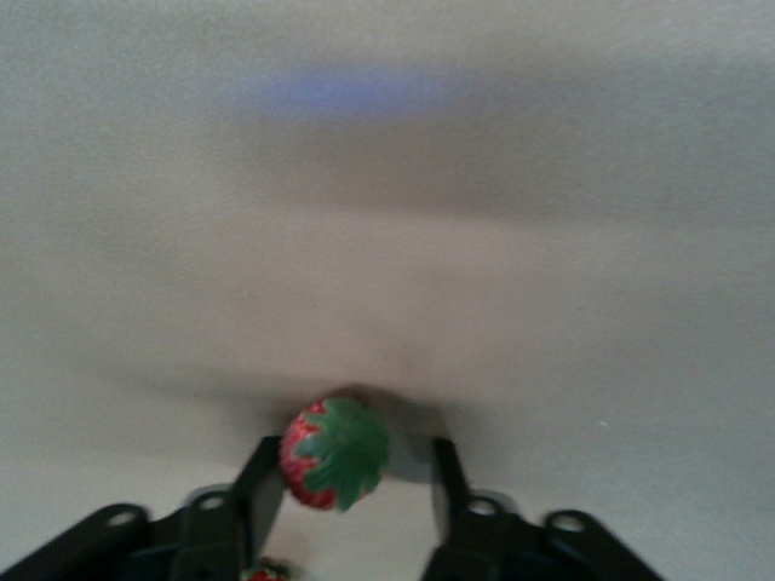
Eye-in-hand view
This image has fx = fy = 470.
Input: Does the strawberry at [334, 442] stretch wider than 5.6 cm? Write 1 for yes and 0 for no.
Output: 0
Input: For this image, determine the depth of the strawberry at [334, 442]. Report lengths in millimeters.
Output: It's about 128 mm away.
